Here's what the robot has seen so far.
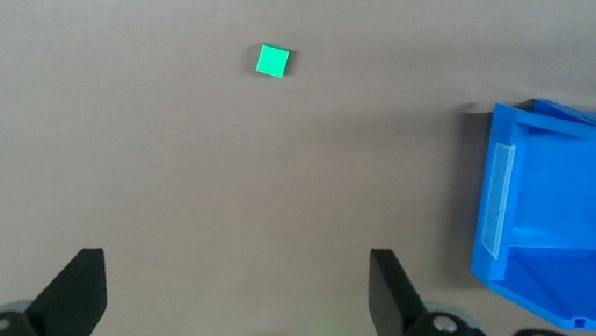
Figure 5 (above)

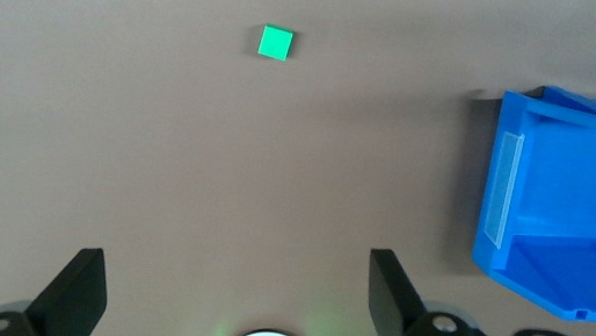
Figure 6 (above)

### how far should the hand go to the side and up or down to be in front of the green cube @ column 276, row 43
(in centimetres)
2cm right / 11cm up.

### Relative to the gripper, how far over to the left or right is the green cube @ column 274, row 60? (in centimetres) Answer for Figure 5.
2cm right.

